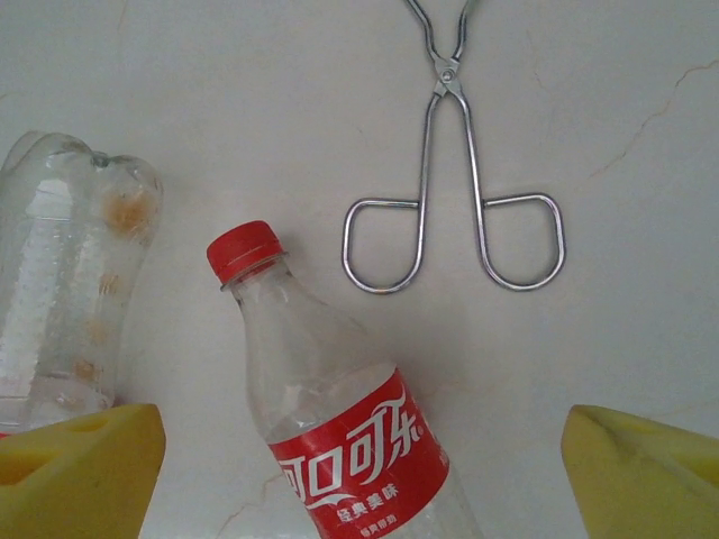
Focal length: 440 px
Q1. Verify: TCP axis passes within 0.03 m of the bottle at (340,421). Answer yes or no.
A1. no

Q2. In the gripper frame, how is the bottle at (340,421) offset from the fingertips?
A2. 0.008 m left, then 0.047 m down, then 0.048 m forward

